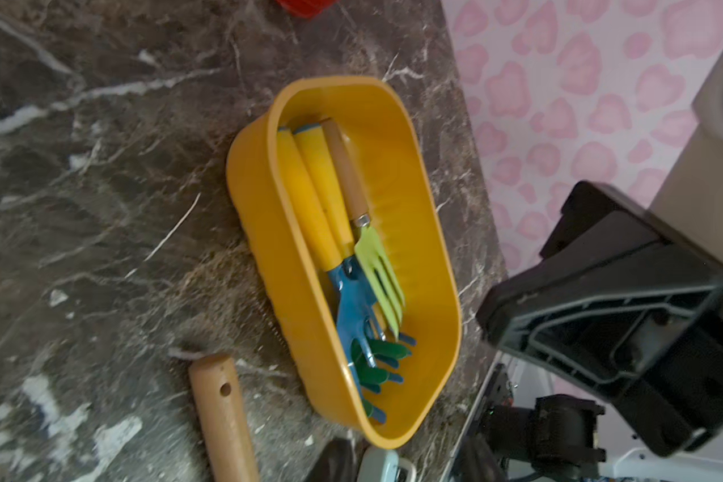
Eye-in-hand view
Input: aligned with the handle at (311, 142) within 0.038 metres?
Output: no
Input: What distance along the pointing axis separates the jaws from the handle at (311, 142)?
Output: 226 millimetres
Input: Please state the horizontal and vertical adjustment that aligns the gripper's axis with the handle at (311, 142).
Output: 71 millimetres left, 22 millimetres up
